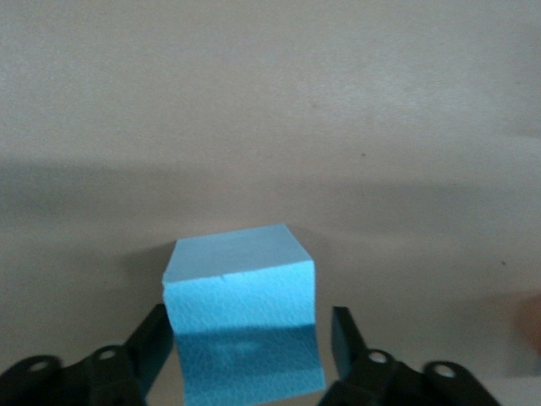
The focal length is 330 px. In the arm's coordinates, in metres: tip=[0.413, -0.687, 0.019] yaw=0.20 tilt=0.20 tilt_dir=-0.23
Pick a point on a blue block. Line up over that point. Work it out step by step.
Blue block: pixel (239, 288)
Where the gripper would land: (252, 330)
Offset right in the picture ≈ -0.008 m
Offset up in the picture ≈ 0.037 m
Picture right, in the arm's axes = (cos(yaw), sin(yaw)) = (cos(0.20), sin(0.20)) = (0.980, 0.199)
Picture up, in the arm's axes = (-sin(yaw), cos(yaw)) = (-0.199, 0.980)
Move = offset right · picture right + offset up · picture up = -0.008 · (0.980, 0.199) + 0.037 · (-0.199, 0.980) = (-0.015, 0.035) m
New position = tip + move = (0.413, -0.687) + (-0.015, 0.035) = (0.398, -0.652) m
Distance to move = √((-0.015)² + 0.035²) = 0.038 m
Lined up before the move (within 0.02 m)? 0.038 ≥ 0.02, so no
